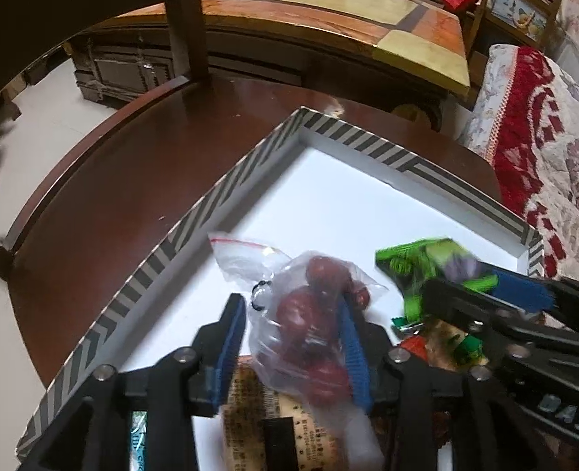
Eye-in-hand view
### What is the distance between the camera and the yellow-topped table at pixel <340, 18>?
0.413 m

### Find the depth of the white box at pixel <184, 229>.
0.152 m

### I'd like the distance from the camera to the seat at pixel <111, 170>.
0.218 m

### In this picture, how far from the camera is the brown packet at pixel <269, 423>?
0.109 m

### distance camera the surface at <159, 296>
0.154 m

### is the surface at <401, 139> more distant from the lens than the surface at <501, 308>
Yes

